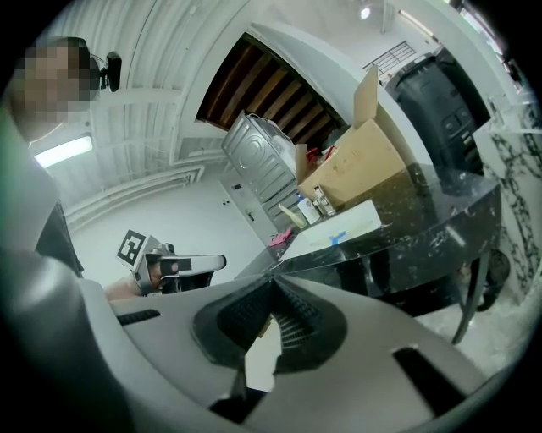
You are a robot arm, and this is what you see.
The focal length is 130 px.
**Question:** Please tell me whether pixel (171, 172) or pixel (164, 136) is farther from the camera.
**Answer:** pixel (171, 172)

**Question:** So how far away from us is pixel (171, 290) in this picture (centimetres)?
**Answer:** 17 cm

**Question:** what is distance of pixel (231, 276) to the camera
Answer in centimetres.
**Answer:** 212 cm

**Question:** what depth is pixel (190, 194) at
Answer in centimetres.
**Answer:** 228 cm

**Question:** Depth estimate for pixel (235, 136), please. Answer in centimetres.
**Answer:** 113 cm

**Question:** 500 cm — is pixel (226, 205) closer than that to the camera?
**Answer:** yes

